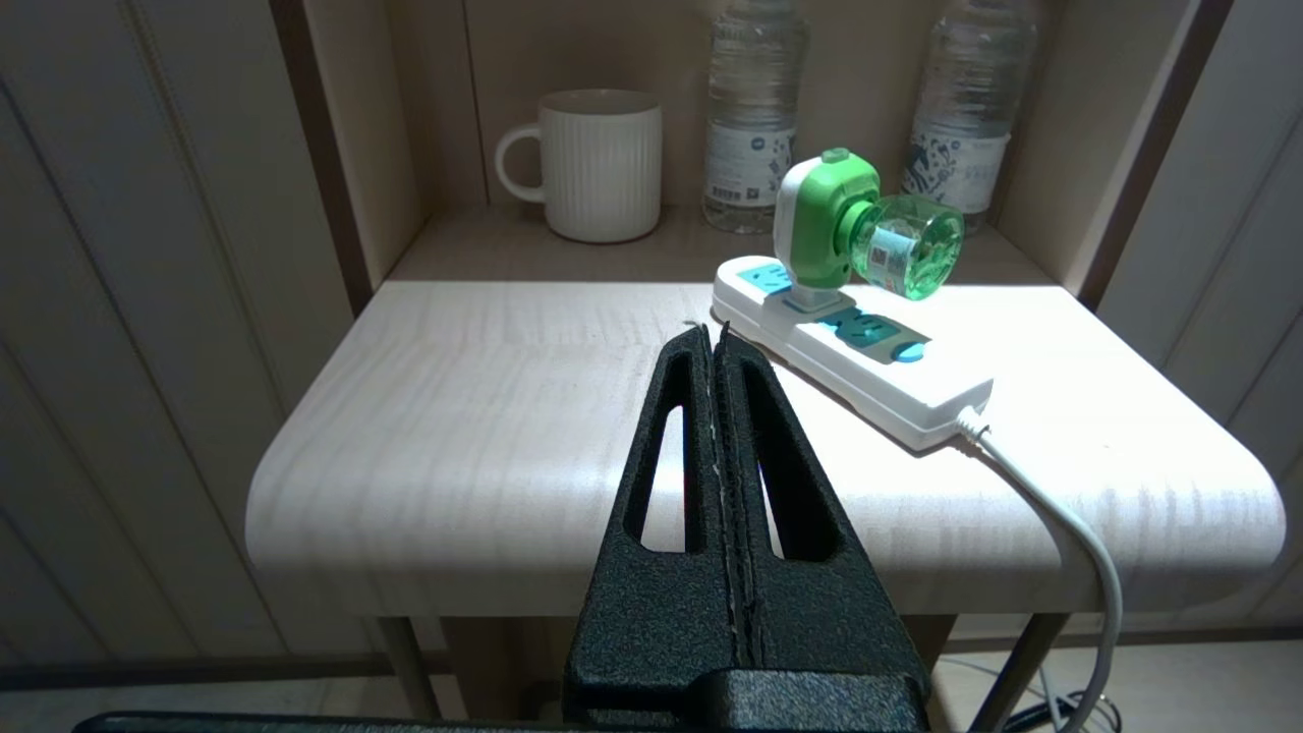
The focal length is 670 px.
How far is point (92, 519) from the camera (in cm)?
79.2
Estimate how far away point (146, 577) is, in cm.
87.3
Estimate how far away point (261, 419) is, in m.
0.695
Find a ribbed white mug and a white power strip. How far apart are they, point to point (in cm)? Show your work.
Ribbed white mug: at (595, 130), depth ≈ 45.7 cm
White power strip: at (907, 380), depth ≈ 30.8 cm
Gap in the image plane ≈ 23.3 cm
Depth gap = 45.7 - 30.8 = 14.9 cm
Straight-line distance = √(gap in the image plane² + depth gap²) = √(23.3² + 14.9²) = 27.7 cm
